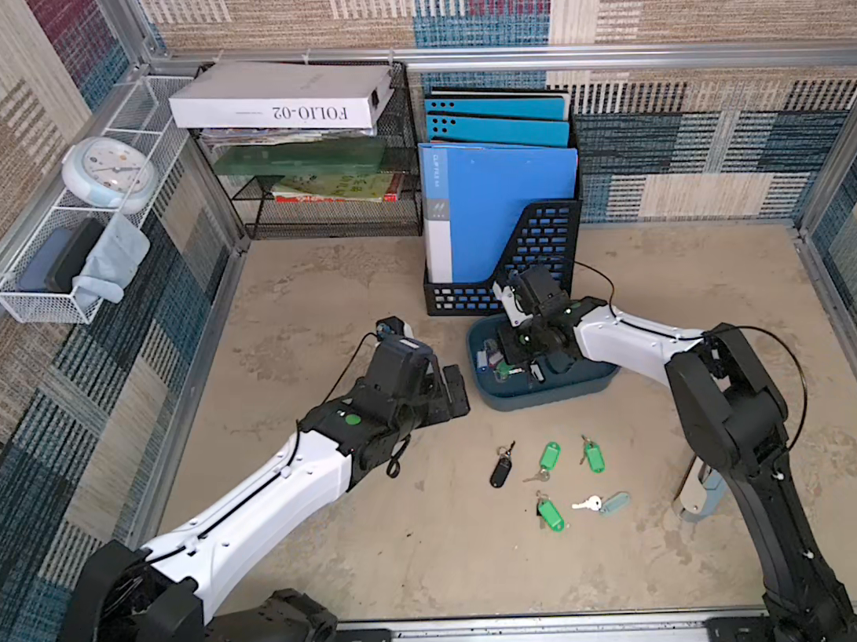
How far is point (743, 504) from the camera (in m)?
0.635
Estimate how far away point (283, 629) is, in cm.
59.8
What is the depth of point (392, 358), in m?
0.641
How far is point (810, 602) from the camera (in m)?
0.649
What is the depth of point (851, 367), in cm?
103.7
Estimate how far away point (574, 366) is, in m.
0.858
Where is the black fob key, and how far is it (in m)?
(501, 471), 0.913 m
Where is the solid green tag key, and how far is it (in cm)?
(548, 513), 86.6 cm
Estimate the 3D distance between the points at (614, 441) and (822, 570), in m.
0.340
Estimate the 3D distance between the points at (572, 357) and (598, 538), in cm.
27.8
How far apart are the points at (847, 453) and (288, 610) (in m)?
0.824
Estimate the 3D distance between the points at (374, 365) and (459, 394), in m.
0.164
